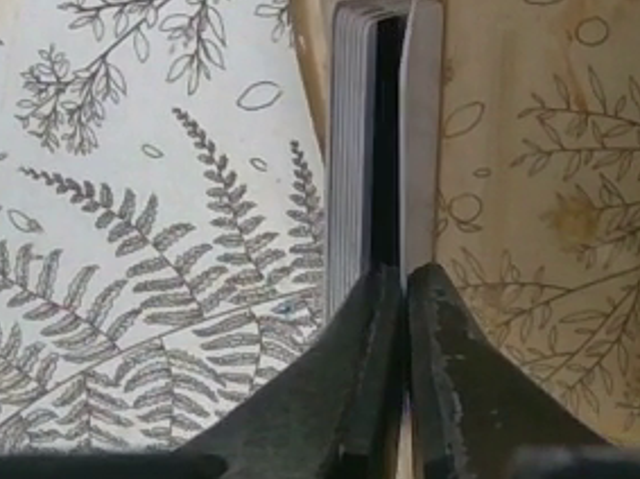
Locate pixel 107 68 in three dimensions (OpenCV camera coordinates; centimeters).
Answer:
(-4.7, -3.9, 22.2)

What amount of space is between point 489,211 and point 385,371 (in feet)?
0.36

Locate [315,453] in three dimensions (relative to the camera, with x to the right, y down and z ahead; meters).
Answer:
(0.000, 0.017, 0.080)

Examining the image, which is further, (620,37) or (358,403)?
(620,37)

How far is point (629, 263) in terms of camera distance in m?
0.20

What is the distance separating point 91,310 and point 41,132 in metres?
0.04

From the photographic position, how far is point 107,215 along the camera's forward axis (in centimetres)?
23.3

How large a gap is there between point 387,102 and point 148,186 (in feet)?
0.30

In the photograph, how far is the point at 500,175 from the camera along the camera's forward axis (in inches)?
7.90

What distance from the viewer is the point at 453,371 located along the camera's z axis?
0.10 m

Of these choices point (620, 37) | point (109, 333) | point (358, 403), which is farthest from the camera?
point (109, 333)

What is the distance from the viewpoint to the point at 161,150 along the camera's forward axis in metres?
0.22

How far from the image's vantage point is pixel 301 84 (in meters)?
0.21

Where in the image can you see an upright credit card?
(419, 96)

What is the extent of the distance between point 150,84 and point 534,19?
86 millimetres

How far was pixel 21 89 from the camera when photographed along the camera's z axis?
23.0 centimetres

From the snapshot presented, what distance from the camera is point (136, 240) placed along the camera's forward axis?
0.23 metres
